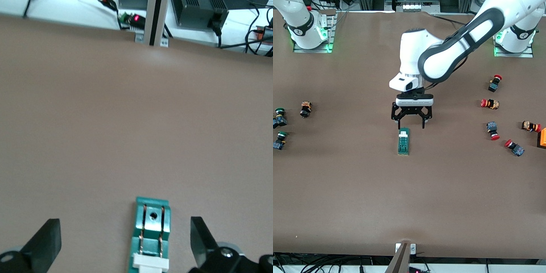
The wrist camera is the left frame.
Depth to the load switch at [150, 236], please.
About 24.9 cm
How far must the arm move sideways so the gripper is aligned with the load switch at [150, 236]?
Right: 2.1 cm
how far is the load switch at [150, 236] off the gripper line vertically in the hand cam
Down: 5.5 cm
